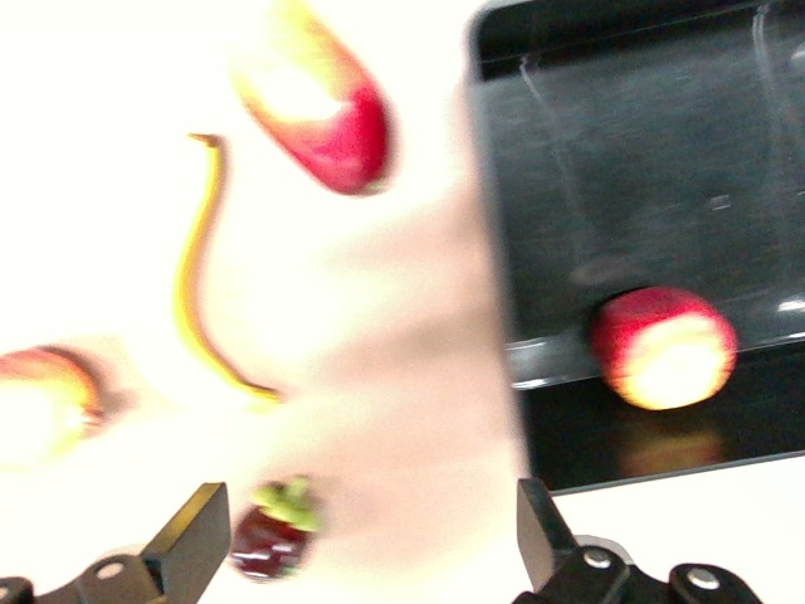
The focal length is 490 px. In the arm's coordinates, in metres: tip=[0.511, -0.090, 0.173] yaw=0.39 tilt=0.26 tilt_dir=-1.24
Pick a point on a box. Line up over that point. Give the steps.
Box: at (642, 122)
Where the gripper would land: (394, 308)
Error right in the picture ≈ 0.154 m
Error up in the picture ≈ 0.119 m
Picture right, in the arm's axes = (cos(yaw), sin(yaw)) = (cos(0.39), sin(0.39)) = (0.925, 0.380)
Picture up, in the arm's axes = (-sin(yaw), cos(yaw)) = (-0.380, 0.925)
Move = error right * picture right + error up * picture up = 0.154 * (0.925, 0.380) + 0.119 * (-0.380, 0.925) = (0.097, 0.169) m
Goal = tip + move = (0.511, -0.090) + (0.097, 0.169) = (0.608, 0.079) m
Length of the move = sqrt(0.097^2 + 0.169^2) = 0.195 m
Lined up before the move (within 0.02 m)? 0.195 >= 0.02, so no
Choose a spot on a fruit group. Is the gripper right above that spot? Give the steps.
Fruit group: at (272, 537)
Where the gripper would land: (394, 308)
Error right in the picture ≈ -0.091 m
Error up in the picture ≈ -0.157 m
Picture right, in the arm's axes = (cos(yaw), sin(yaw)) = (cos(0.39), sin(0.39)) = (0.925, 0.380)
Picture up, in the arm's axes = (-sin(yaw), cos(yaw)) = (-0.380, 0.925)
Move = error right * picture right + error up * picture up = -0.091 * (0.925, 0.380) + (-0.157) * (-0.380, 0.925) = (-0.025, -0.180) m
Goal = tip + move = (0.511, -0.090) + (-0.025, -0.180) = (0.486, -0.270) m
Length of the move = sqrt((-0.025)^2 + (-0.180)^2) = 0.182 m
Lined up (within 0.02 m)? 0.182 >= 0.02, so no
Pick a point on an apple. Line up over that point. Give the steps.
Apple: at (663, 346)
Where the gripper would land: (394, 308)
Error right in the picture ≈ 0.156 m
Error up in the picture ≈ -0.004 m
Picture right, in the arm's axes = (cos(yaw), sin(yaw)) = (cos(0.39), sin(0.39)) = (0.925, 0.380)
Picture up, in the arm's axes = (-sin(yaw), cos(yaw)) = (-0.380, 0.925)
Move = error right * picture right + error up * picture up = 0.156 * (0.925, 0.380) + (-0.004) * (-0.380, 0.925) = (0.146, 0.056) m
Goal = tip + move = (0.511, -0.090) + (0.146, 0.056) = (0.657, -0.034) m
Length of the move = sqrt(0.146^2 + 0.056^2) = 0.156 m
Lined up before the move (within 0.02 m)? 0.156 >= 0.02, so no
